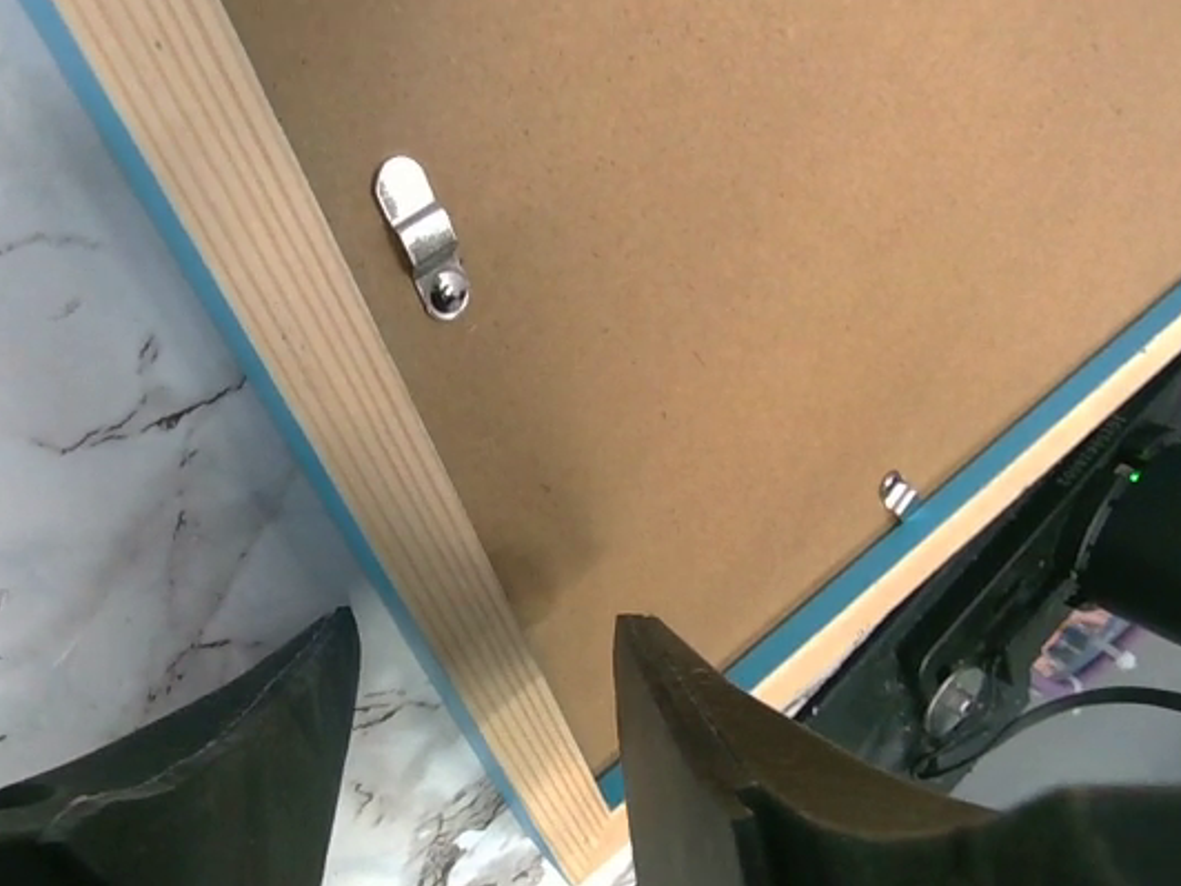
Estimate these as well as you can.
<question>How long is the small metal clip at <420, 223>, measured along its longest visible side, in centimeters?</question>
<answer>2.3</answer>
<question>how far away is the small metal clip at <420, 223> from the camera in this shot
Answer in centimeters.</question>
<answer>11.7</answer>
